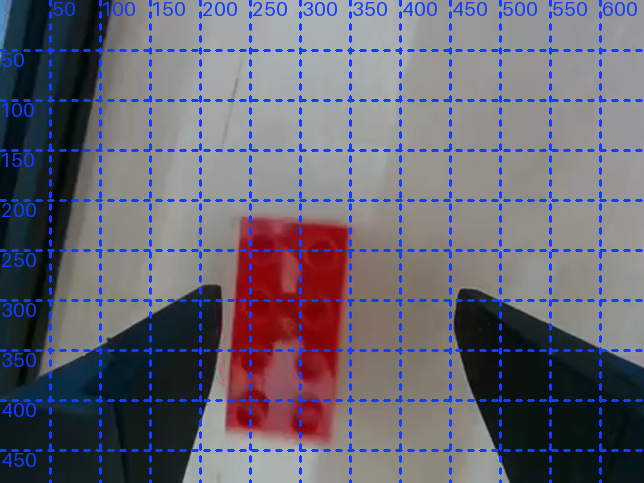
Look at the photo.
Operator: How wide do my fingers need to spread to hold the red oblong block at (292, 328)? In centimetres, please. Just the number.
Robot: 3.1
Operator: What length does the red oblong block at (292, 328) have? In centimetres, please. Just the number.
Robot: 6.3
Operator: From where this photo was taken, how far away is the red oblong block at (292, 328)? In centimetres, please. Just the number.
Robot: 13.3
